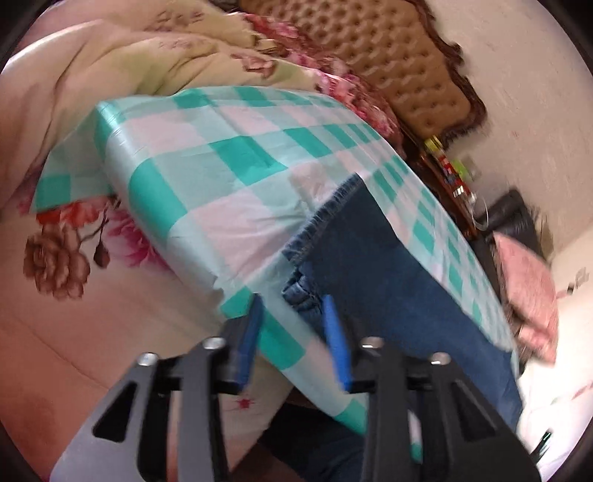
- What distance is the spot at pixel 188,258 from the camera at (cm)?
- Relative to the camera, the spot at pixel 188,258 sits at a depth of 12.5 centimeters.
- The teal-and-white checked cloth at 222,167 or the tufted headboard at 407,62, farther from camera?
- In this photo, of the teal-and-white checked cloth at 222,167 and the tufted headboard at 407,62, the more distant one is the tufted headboard.
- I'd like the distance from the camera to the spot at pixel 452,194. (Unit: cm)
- Looking through the camera, the spot at pixel 452,194 is about 97.1 centimeters away.
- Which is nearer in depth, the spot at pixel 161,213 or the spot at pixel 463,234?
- From the camera's viewpoint, the closer of the spot at pixel 161,213 and the spot at pixel 463,234 is the spot at pixel 161,213.
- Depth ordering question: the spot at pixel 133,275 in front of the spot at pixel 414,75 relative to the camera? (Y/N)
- Y
